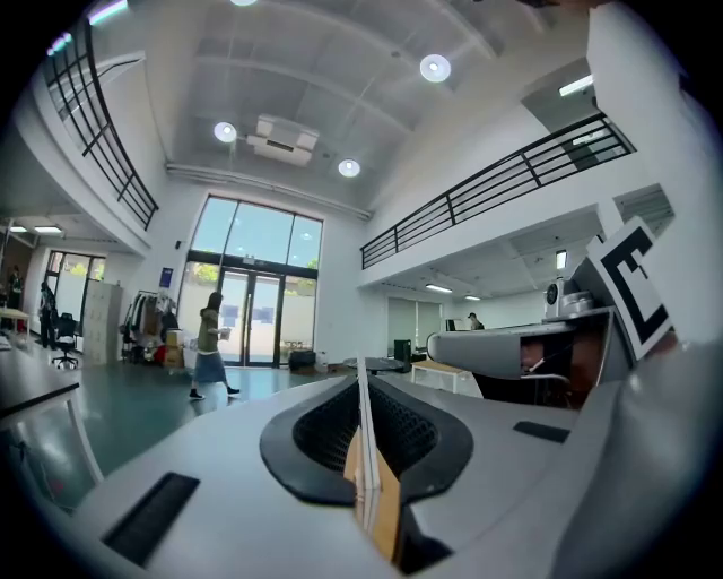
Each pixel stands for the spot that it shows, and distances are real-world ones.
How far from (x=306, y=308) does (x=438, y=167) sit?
4.619 meters

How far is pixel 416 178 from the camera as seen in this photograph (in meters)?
3.472

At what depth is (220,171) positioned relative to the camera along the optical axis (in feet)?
9.690

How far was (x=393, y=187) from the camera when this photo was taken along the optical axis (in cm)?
408.6

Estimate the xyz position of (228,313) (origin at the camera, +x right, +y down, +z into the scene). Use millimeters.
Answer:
(-3063, 462, 3448)

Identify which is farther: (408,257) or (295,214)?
(295,214)

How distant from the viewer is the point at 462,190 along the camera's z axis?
2.487 metres

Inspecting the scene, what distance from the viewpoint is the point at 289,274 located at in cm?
432.5

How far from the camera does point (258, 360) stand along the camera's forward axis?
11.934 ft

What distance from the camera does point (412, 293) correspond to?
622.6 cm

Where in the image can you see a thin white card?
(367, 447)

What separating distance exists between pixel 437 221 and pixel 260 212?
4487 millimetres

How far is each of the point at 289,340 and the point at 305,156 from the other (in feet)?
15.088

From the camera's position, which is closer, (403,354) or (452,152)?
(452,152)

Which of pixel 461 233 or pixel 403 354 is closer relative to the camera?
pixel 461 233

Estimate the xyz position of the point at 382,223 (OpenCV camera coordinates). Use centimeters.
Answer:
(66.3, -198.7, 454.3)

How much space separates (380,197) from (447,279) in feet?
9.953

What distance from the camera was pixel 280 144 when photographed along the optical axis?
8.441ft
